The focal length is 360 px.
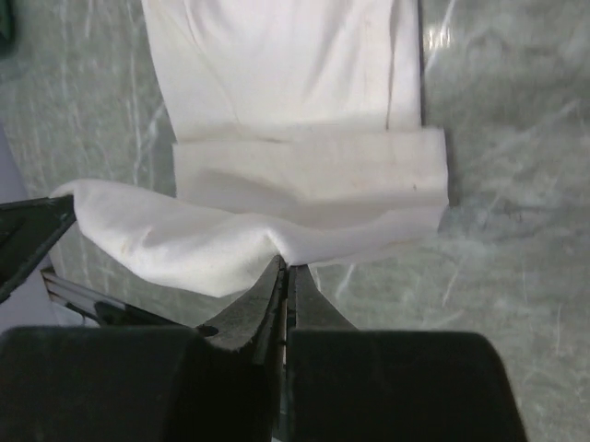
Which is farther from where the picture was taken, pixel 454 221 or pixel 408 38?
pixel 454 221

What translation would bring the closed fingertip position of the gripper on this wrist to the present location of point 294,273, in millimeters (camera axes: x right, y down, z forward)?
(3, 0, -29)

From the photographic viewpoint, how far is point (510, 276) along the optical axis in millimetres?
243

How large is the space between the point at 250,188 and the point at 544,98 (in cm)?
21.0

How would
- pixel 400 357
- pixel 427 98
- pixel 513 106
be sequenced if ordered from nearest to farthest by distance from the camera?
pixel 400 357 < pixel 513 106 < pixel 427 98

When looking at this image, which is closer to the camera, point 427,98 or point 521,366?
point 427,98

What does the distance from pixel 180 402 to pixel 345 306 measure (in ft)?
1.009

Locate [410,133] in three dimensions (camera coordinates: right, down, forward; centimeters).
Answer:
(7.2, -5.7, 24.0)

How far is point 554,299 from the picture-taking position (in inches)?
9.19

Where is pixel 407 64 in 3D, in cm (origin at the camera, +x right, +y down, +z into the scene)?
(6.7, -9.9, 23.0)

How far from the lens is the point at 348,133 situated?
261 millimetres

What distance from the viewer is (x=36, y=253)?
0.258m

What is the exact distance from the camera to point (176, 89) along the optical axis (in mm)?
345

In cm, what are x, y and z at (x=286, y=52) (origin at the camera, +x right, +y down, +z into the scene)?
(-1.2, -12.4, 26.9)

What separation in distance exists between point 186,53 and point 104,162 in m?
0.215

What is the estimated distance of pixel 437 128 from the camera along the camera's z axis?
0.774 feet

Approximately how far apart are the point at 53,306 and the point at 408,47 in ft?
2.693

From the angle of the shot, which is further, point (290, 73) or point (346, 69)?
point (290, 73)

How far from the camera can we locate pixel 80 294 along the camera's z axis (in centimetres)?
64.5

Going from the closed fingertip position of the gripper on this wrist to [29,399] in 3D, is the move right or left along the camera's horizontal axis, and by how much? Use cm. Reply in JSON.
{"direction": "left", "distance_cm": 1.7}

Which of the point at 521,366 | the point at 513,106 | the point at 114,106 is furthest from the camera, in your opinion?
the point at 114,106

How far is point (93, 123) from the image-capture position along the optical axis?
0.447 metres

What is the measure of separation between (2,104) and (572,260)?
753mm

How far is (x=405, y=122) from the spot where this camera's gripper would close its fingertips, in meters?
0.146

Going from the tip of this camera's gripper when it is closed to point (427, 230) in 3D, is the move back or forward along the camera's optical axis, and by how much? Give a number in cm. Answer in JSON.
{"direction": "forward", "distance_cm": 10.2}

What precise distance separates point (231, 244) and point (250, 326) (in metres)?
0.092

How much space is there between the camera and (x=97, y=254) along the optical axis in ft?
1.837
